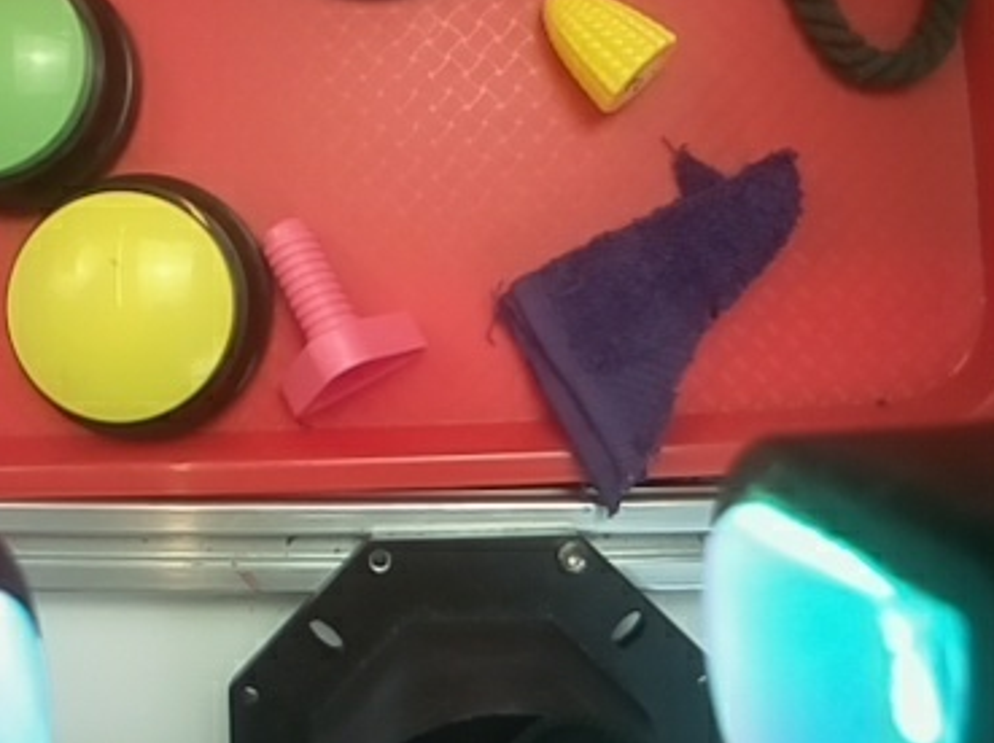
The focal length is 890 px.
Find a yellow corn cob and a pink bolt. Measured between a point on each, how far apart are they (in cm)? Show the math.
Yellow corn cob: pixel (610, 44), depth: about 27.2 cm
Pink bolt: pixel (335, 329), depth: about 26.1 cm
Offset in the image plane: about 12.1 cm
Depth offset = 27.2 - 26.1 = 1.1 cm
Total distance = sqrt(offset in the image plane^2 + depth offset^2) = sqrt(12.1^2 + 1.1^2) = 12.1 cm
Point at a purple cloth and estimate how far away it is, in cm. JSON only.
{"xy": [658, 308], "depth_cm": 28.1}
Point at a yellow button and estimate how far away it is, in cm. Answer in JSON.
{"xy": [122, 308], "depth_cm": 26.8}
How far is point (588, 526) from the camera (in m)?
0.28
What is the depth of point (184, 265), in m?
0.27
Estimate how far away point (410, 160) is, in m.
0.30
